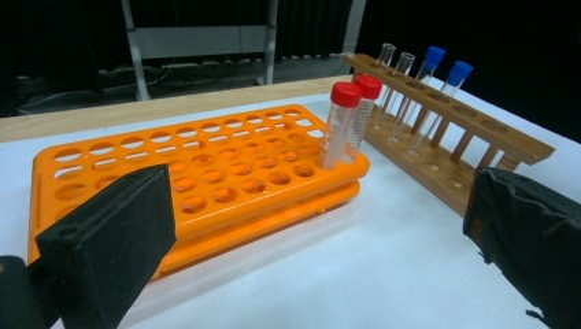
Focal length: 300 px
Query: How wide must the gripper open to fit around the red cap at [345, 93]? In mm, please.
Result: 21
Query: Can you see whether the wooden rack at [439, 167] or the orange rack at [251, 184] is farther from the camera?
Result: wooden rack
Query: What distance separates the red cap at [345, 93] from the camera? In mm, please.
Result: 201
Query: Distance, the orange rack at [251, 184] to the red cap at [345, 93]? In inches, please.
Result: 3.7
